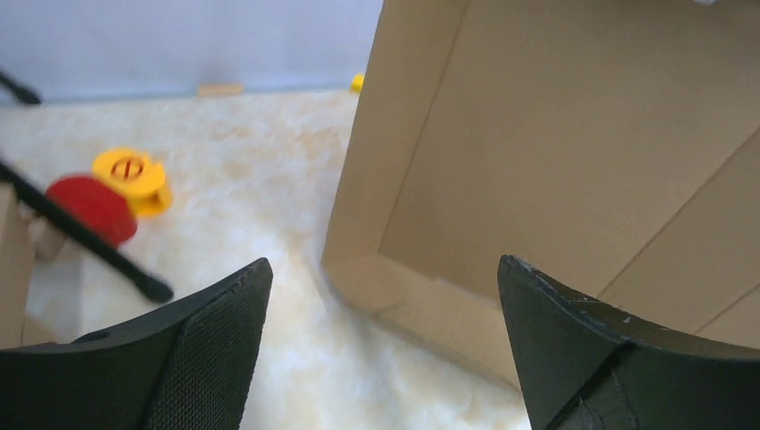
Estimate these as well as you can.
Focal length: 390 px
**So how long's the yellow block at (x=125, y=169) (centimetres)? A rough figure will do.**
7 cm

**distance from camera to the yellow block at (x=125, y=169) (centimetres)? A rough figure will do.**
33 cm

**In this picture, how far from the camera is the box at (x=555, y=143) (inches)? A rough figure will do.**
10 in

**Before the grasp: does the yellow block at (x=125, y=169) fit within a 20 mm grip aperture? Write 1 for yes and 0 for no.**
0

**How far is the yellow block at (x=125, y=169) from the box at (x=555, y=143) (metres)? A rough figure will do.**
0.34 m

